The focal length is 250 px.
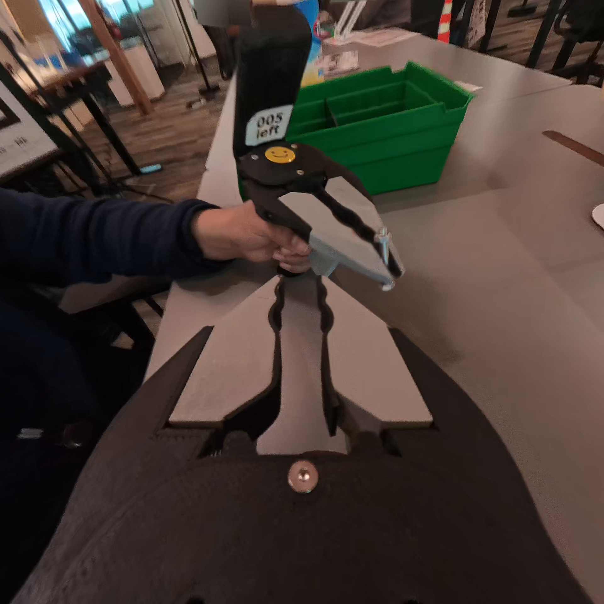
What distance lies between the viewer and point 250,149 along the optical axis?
0.220 metres

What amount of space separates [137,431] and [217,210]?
0.275m

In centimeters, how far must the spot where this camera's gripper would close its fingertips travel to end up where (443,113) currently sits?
29.5

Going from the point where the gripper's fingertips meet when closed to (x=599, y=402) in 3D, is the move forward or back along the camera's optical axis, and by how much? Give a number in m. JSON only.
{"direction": "forward", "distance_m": 0.024}

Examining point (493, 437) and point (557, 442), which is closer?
point (493, 437)

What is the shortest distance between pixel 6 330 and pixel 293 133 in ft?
1.625

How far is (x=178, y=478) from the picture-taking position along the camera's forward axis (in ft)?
0.161

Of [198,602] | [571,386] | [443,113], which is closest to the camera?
[198,602]

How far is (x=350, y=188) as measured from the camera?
206 millimetres

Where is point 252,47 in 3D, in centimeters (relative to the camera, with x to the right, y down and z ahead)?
(-2.9, -15.0, 14.9)

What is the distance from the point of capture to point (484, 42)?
3010 millimetres

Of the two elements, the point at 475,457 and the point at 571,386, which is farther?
the point at 571,386

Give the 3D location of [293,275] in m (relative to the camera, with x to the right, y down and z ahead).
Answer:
(-0.010, -0.031, 0.301)

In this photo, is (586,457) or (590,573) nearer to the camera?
(590,573)

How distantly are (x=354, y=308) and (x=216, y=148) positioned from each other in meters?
0.666

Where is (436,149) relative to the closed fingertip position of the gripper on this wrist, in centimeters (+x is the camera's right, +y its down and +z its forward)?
(17.3, -18.2, 17.3)

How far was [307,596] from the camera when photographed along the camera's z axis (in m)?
0.037

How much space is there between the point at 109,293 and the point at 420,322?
49.1 centimetres

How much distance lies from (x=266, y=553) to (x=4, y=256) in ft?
1.424

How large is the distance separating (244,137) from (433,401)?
0.226m

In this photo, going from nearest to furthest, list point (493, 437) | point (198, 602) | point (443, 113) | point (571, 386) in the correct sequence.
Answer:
point (198, 602) → point (493, 437) → point (571, 386) → point (443, 113)

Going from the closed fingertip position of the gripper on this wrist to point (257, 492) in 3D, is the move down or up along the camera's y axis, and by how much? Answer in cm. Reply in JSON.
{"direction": "down", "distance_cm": 5.0}

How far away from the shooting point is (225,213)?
0.282 meters

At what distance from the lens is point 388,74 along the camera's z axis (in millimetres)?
419

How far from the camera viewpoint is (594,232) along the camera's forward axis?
268 mm

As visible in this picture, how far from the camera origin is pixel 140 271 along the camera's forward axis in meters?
0.342

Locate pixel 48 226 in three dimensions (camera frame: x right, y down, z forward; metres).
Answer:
(-0.311, -0.093, 0.311)
